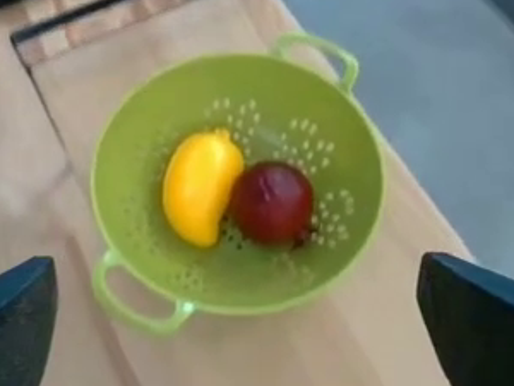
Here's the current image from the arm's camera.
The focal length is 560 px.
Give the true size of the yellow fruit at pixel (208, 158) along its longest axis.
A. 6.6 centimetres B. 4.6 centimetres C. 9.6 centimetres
A
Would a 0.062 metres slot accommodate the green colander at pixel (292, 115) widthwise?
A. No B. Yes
A
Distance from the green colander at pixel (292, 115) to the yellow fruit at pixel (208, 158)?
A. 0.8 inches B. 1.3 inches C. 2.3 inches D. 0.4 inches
C
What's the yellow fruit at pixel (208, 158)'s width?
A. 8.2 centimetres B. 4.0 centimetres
B
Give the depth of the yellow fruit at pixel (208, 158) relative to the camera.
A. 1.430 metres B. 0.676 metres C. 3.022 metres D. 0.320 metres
D
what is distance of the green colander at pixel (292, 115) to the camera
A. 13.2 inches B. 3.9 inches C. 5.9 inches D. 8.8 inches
A
